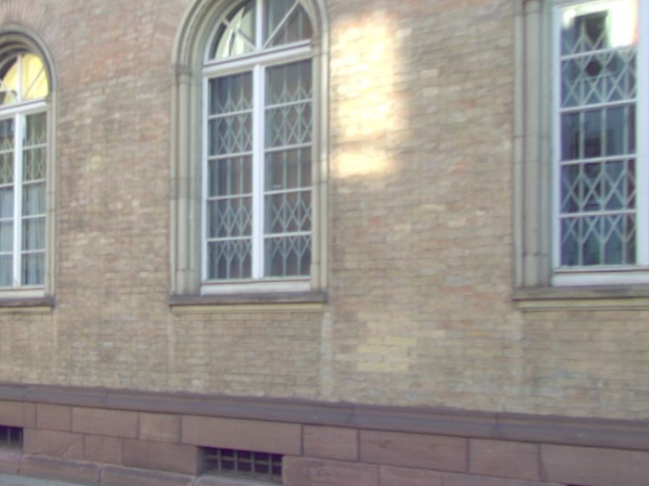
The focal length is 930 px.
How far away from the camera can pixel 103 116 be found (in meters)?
8.79

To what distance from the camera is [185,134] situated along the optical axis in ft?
27.5

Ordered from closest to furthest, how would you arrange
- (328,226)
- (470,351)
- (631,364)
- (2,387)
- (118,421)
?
(631,364)
(470,351)
(328,226)
(118,421)
(2,387)

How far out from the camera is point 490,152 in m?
7.22

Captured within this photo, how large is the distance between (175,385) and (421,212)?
262 centimetres

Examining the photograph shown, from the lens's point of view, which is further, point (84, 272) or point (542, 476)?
point (84, 272)

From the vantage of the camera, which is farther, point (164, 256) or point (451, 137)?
point (164, 256)

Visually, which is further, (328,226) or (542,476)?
(328,226)

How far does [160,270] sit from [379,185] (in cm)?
215

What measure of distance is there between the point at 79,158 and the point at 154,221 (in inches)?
45.0

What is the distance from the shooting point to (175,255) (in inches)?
328

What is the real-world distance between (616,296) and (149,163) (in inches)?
158

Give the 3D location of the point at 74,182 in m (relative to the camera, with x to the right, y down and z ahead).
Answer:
(-2.43, -0.60, 8.93)

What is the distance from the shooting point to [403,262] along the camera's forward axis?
738cm

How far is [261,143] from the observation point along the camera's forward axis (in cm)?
826

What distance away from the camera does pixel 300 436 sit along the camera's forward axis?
7.55 m

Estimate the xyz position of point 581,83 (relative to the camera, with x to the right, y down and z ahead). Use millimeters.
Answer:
(1769, -1094, 7394)

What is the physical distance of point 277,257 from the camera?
8407 mm

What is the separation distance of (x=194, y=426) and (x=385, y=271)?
210cm

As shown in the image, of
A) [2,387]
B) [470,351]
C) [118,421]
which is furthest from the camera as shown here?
[2,387]

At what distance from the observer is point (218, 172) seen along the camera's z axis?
8.75 metres

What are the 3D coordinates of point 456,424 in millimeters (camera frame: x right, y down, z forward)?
(920, 1278, 7023)

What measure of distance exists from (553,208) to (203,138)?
121 inches
